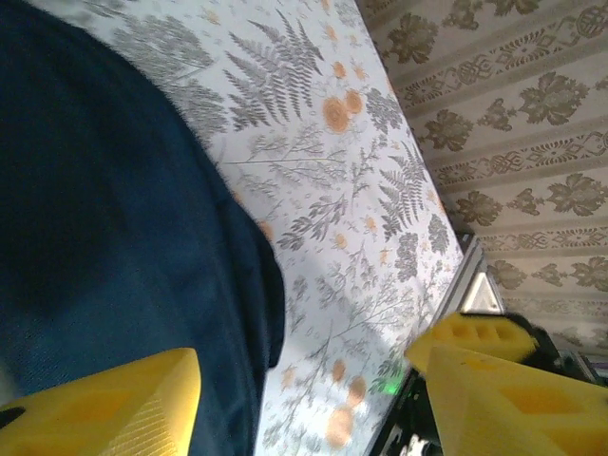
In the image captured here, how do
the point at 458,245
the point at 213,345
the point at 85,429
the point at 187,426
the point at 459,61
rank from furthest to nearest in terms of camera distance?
1. the point at 458,245
2. the point at 459,61
3. the point at 213,345
4. the point at 187,426
5. the point at 85,429

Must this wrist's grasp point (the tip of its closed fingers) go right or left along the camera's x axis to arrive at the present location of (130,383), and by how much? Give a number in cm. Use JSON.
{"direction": "left", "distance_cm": 3.7}

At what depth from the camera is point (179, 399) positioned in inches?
3.19

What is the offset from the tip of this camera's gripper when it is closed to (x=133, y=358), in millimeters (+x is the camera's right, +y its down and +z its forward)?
(-63, 11, 35)

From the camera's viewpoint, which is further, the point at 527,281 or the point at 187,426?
the point at 527,281

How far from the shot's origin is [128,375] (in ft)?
0.25

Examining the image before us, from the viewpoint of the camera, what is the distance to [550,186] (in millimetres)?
516

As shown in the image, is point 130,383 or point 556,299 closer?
point 130,383

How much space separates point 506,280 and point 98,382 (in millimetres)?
701

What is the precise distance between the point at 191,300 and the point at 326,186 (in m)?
0.26

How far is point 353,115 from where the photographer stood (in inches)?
17.21

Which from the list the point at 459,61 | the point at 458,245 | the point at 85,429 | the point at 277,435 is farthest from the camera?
the point at 458,245

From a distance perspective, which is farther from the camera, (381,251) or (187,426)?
(381,251)

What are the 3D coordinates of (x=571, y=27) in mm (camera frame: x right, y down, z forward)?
(294, -224, 408)

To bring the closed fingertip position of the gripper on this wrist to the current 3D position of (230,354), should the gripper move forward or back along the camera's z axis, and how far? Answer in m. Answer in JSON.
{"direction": "forward", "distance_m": 0.075}

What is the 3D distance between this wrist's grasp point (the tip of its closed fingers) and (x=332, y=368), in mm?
300

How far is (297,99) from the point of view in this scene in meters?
0.38

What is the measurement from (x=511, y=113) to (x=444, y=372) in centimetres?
51.0

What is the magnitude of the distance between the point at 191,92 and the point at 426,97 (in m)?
0.38

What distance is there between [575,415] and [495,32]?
0.51m

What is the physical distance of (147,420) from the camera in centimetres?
6.7

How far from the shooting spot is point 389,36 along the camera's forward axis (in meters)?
0.53

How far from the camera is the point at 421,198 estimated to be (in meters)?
0.52

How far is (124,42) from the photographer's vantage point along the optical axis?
10.39 inches

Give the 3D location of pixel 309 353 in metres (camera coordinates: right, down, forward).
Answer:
(0.002, 0.120, 0.353)

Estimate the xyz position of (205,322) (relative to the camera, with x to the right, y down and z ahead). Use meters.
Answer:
(-0.044, 0.041, 0.160)
